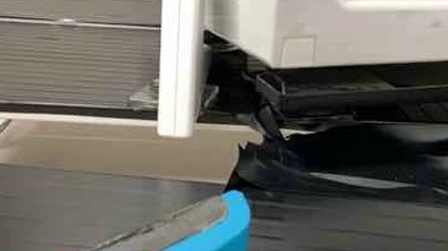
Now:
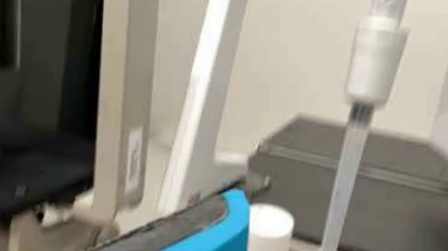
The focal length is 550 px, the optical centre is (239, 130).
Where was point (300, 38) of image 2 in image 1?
out of view
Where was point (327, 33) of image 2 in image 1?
out of view
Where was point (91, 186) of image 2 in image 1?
out of view
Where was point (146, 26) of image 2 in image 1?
out of view
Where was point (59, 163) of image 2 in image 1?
out of view
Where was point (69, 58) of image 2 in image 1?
out of view
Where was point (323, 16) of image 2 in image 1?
out of view
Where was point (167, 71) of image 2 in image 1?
out of view
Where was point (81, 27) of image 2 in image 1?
out of view
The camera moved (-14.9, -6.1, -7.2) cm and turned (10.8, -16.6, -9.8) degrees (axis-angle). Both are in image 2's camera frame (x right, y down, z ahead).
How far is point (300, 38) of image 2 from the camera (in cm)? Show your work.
In image 1: out of view, so can't triangulate
Depth by eye: about 118.0 cm
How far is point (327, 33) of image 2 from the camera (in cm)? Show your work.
In image 1: out of view, so can't triangulate
Depth by eye: about 115.5 cm
